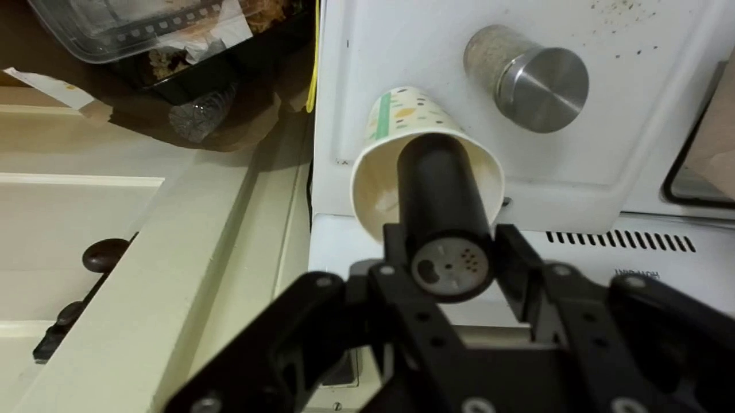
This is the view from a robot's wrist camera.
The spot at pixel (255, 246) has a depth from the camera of 48.9 centimetres.
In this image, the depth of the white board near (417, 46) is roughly 30.2 centimetres.
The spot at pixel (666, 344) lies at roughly 10.9 centimetres from the camera.
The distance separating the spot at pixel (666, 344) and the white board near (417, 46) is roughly 24.9 centimetres.
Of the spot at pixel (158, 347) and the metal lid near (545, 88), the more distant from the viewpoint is the spot at pixel (158, 347).
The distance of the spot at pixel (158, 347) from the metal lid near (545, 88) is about 33.2 centimetres.
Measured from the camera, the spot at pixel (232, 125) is 54.1 centimetres away.
